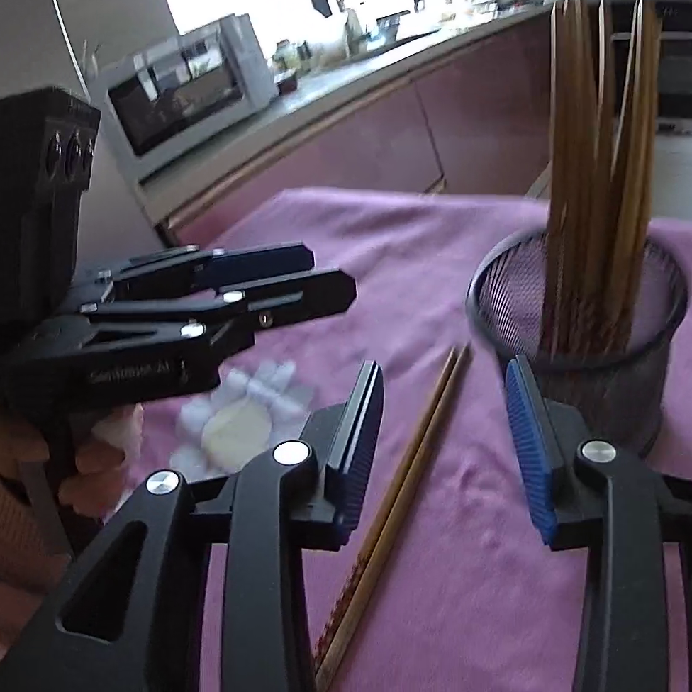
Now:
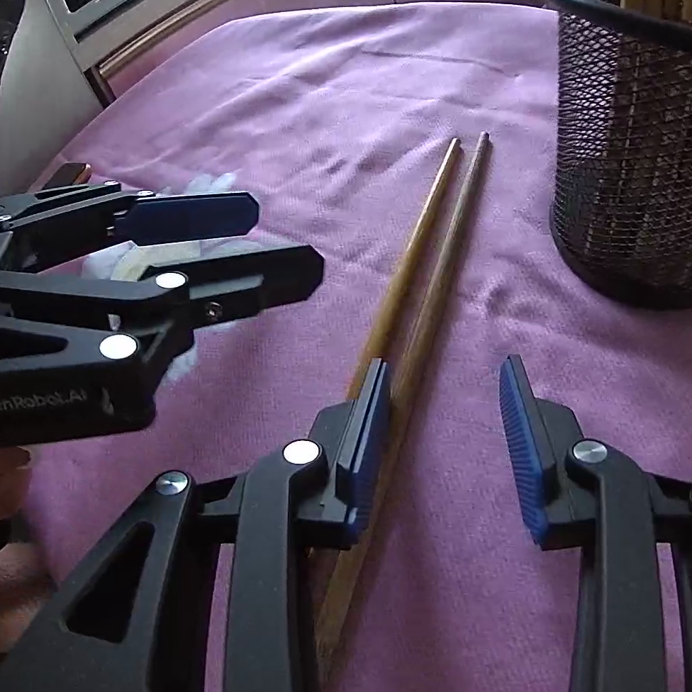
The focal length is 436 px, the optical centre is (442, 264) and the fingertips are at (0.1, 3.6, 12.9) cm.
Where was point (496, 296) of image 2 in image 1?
[467, 474]
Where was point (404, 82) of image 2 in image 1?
[421, 287]
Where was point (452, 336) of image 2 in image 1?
[436, 499]
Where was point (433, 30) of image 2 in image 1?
[445, 233]
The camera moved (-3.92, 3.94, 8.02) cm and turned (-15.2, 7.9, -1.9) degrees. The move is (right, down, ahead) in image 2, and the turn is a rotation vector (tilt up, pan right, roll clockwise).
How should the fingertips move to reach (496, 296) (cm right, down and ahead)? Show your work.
Same point in image 1: (467, 474)
Lens distortion: large, but it has little effect on this depth
Without the rotation = (467, 474) rotated by (15.2, -7.9, 1.9) degrees = (402, 345)
Disparity in x = 402 - 496 = -94 px
Pixels from centre = 402 - 442 = -40 px
Depth = (focal length * move right - pixels from centre * move ahead) / disparity = (436 * (-3.92) - (-40) * 8.02) / (-94) = (-1709.12 - (-320.8)) / (-94) = -1388.32 / (-94) = 14.8 cm
Right of the camera = (x - centre x) * depth / focal length = (496 - 442) * 14.8 / 436 = 1.8 cm
Down from the camera = (y - centre y) * depth / focal length = (296 - 264) * 14.8 / 436 = 1.1 cm
From the fingertips = (right, down, depth) - fingertips = (1.8, 1.1, 14.8) - (0.1, 3.6, 12.9) = (1.7, -2.5, 1.9) cm
Between the fingers? no
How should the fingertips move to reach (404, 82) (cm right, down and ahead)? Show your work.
Same point in image 1: (421, 287)
Lens distortion: too large to triangulate
Estimated depth ~ 25.2 cm
Right of the camera ~ -2.3 cm
Down from the camera ~ -11.3 cm
From the fingertips = (right, down, depth) - fingertips = (-2.3, -11.3, 25.2) - (0.1, 3.6, 12.9) = (-2.4, -14.9, 12.3) cm
Between the fingers? no
